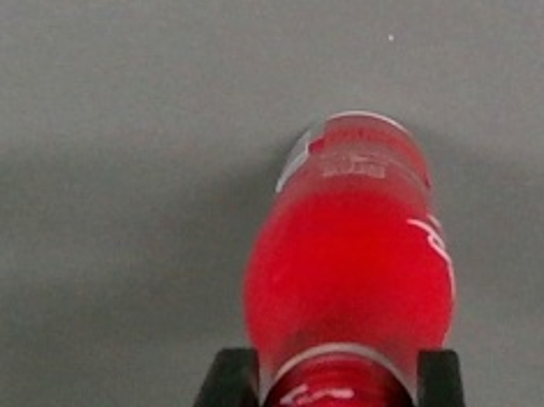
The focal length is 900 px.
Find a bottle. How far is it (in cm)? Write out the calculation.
Position in the image: (348, 290)
Endpoints: (248, 331), (445, 331)
Apparent span = 445 - 248 = 197 px
Real span ≈ 4.2 cm
Distance from the camera = focal length × real span / apparent span = 900 × 4.2 / 197 = 19.2 cm
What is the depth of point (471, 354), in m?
0.328
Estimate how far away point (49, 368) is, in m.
0.324
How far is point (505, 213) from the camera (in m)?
0.320
